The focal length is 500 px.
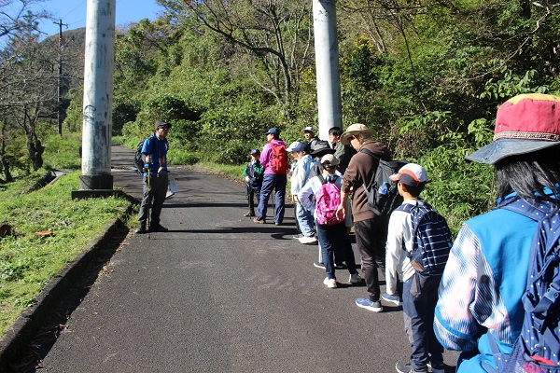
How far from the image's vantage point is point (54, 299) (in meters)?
5.34

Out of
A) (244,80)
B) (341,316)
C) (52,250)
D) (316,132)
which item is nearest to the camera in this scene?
(341,316)

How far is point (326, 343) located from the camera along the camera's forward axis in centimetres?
448

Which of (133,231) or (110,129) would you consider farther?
(110,129)

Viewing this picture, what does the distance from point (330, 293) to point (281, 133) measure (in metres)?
13.0

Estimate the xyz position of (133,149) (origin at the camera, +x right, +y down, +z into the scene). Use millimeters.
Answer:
(-11116, -2806, 38344)

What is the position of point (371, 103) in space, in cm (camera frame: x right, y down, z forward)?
(249, -226, 1366)

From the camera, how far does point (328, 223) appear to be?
5863 millimetres

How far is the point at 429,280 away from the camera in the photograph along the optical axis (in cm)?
380

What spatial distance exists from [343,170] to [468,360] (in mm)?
5945

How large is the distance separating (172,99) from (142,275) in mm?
24756

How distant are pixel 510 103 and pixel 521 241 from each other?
565 mm

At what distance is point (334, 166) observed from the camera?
244 inches

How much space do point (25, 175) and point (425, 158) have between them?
936 inches

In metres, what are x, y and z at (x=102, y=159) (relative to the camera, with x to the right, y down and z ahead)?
(-3.88, -0.58, 11.00)

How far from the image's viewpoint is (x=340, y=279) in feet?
20.9

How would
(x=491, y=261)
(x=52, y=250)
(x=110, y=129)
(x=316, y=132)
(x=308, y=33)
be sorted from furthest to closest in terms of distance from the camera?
(x=308, y=33) → (x=316, y=132) → (x=110, y=129) → (x=52, y=250) → (x=491, y=261)

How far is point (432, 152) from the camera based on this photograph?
9992mm

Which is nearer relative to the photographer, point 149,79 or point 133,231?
point 133,231

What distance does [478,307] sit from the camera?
1860 mm

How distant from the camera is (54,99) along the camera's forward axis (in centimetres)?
3147

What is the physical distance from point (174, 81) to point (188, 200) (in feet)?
96.0

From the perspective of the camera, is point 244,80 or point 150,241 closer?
point 150,241
